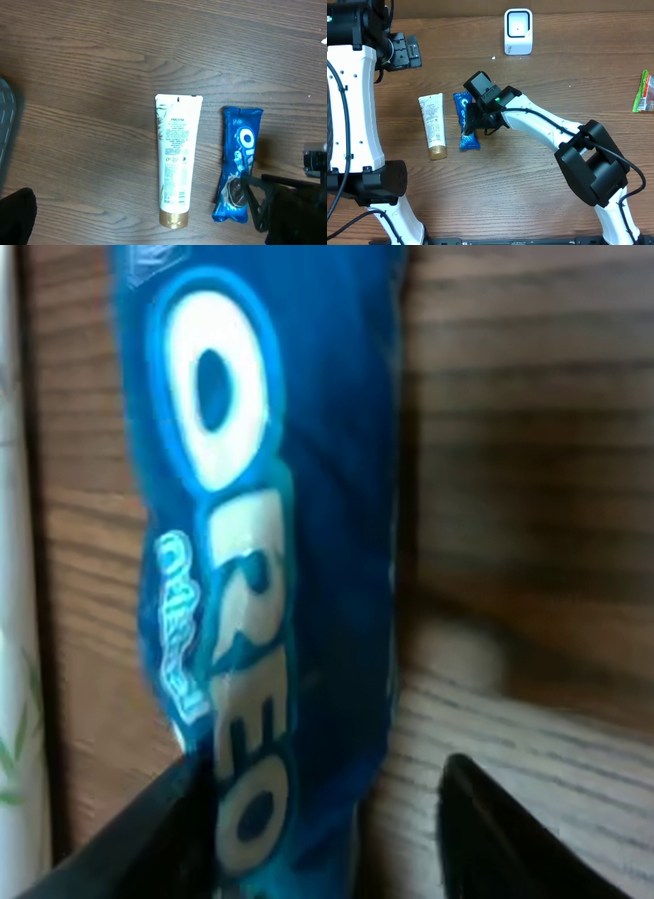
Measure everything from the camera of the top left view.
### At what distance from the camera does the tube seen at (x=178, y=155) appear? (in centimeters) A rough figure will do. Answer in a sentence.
Judging by eye, the tube seen at (x=178, y=155) is 35 cm from the camera.

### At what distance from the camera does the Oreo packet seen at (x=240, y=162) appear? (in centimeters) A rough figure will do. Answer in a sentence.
Judging by eye, the Oreo packet seen at (x=240, y=162) is 35 cm from the camera.

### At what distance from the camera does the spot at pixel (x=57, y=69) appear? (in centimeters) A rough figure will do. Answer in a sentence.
Judging by eye, the spot at pixel (x=57, y=69) is 38 cm from the camera.

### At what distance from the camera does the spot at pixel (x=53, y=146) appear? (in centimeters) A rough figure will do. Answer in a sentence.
Judging by eye, the spot at pixel (x=53, y=146) is 39 cm from the camera.

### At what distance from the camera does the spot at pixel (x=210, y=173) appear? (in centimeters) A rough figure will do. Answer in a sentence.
Judging by eye, the spot at pixel (x=210, y=173) is 39 cm from the camera.

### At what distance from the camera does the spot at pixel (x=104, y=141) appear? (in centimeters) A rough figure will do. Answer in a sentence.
Judging by eye, the spot at pixel (x=104, y=141) is 39 cm from the camera.

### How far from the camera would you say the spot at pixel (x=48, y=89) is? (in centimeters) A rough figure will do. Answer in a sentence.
Judging by eye, the spot at pixel (x=48, y=89) is 38 cm from the camera.

